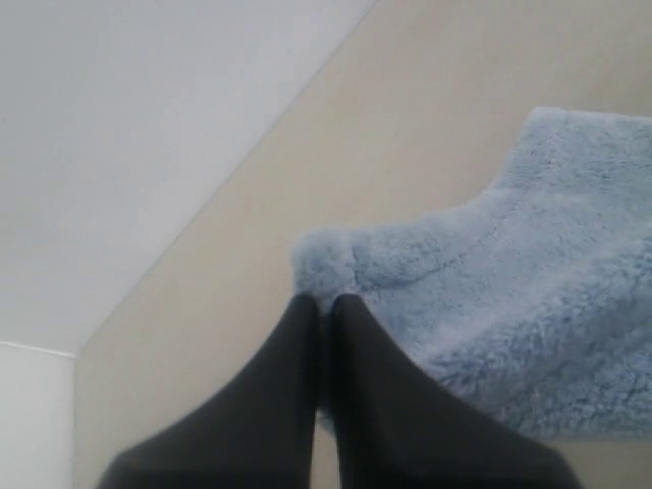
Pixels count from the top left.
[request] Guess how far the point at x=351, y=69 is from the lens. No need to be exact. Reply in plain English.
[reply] From the viewpoint of this photo, the point at x=351, y=69 is 22 inches away.
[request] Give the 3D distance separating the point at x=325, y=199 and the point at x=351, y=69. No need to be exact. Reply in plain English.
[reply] The straight-line distance between the point at x=325, y=199 and the point at x=351, y=69 is 6 inches.
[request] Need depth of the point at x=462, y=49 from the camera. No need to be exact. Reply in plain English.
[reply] The z-distance from the camera to the point at x=462, y=49 is 17 inches.
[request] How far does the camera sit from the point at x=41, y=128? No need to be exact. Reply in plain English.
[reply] Looking through the camera, the point at x=41, y=128 is about 20 inches away.
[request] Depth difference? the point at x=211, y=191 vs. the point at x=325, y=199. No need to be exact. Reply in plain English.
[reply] Subtracting the depth of the point at x=325, y=199 from that of the point at x=211, y=191 gives 6 inches.
